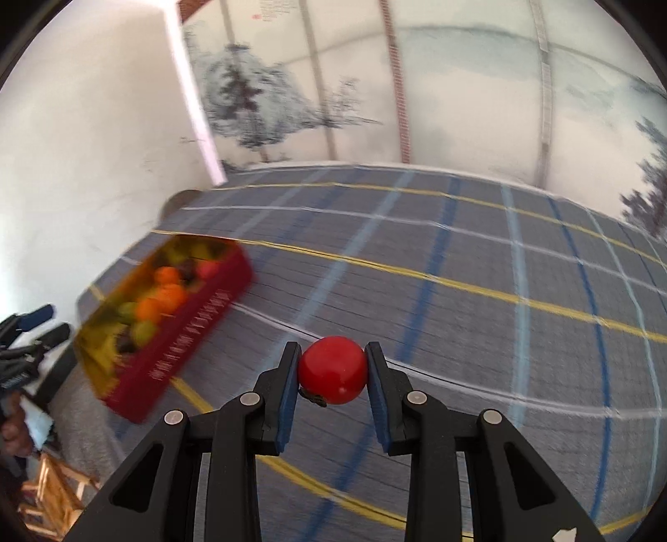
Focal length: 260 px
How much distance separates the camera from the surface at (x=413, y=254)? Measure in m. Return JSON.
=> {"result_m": 0.293}
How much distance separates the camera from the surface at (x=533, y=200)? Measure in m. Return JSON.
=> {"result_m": 0.362}
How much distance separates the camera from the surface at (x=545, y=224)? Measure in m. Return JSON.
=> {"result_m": 0.301}
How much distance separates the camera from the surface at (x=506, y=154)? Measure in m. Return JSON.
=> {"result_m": 0.633}
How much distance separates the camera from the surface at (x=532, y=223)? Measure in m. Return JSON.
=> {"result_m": 0.307}
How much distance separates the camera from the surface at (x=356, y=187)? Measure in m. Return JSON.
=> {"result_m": 0.474}
